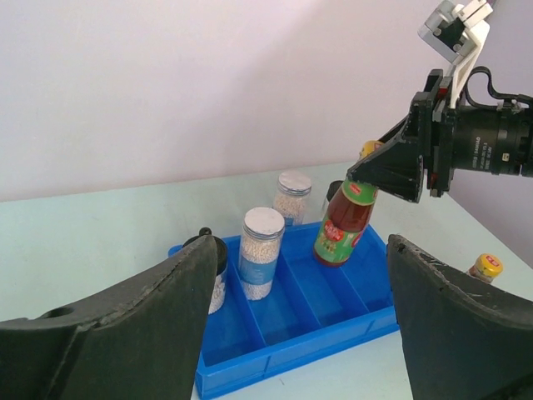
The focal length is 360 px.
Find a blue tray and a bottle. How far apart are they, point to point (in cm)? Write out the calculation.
Blue tray: pixel (291, 317), depth ~ 56.2 cm
Bottle: pixel (348, 214), depth ~ 41.0 cm
Difference across the image ~ 18.1 cm
Depth difference = 56.2 - 41.0 = 15.2 cm
Distance = sqrt(difference across the image**2 + depth difference**2) = sqrt(18.1**2 + 15.2**2) = 23.6 cm
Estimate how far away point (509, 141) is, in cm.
28.2
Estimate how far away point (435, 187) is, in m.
0.326
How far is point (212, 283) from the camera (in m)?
0.141
